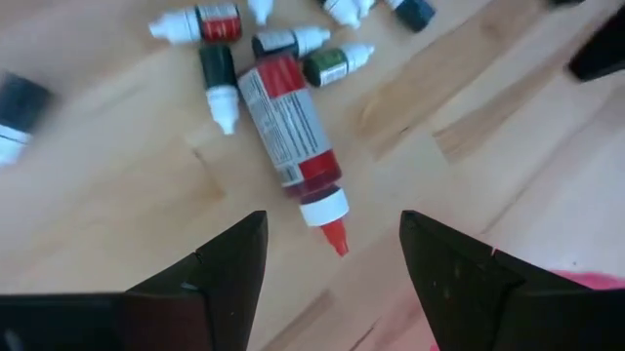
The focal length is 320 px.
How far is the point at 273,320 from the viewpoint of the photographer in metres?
0.197

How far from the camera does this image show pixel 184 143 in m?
0.181

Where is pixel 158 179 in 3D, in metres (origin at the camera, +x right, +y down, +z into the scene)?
(-0.085, 0.002, 0.177)

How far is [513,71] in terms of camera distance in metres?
0.260

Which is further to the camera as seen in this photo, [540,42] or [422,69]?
[540,42]

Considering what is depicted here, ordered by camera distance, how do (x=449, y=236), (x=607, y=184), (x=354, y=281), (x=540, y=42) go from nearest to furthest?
(x=449, y=236) → (x=354, y=281) → (x=540, y=42) → (x=607, y=184)

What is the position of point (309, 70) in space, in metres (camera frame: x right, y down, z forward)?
(-0.001, -0.065, 0.196)

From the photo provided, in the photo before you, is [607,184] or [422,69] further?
[607,184]

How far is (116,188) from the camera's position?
6.71 inches

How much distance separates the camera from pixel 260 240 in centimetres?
8.9

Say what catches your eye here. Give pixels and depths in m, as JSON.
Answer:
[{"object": "longer red-capped tube", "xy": [292, 132], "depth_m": 0.168}]

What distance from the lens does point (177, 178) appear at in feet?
0.591

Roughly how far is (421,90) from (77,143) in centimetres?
21.9

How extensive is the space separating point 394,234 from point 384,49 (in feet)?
0.428

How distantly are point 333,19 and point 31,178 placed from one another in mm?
195

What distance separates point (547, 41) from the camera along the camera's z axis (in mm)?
273

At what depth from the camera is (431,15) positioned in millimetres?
216
